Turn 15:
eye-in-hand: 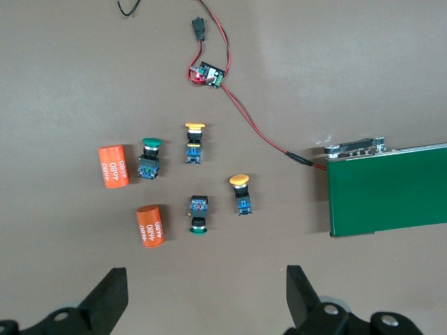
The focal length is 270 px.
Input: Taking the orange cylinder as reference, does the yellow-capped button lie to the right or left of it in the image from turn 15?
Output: right
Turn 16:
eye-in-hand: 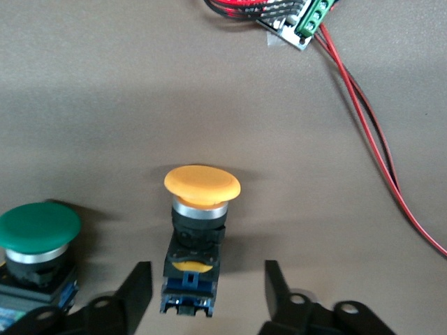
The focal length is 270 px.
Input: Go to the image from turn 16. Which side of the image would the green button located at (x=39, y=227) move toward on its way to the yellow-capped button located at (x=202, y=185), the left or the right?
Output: right
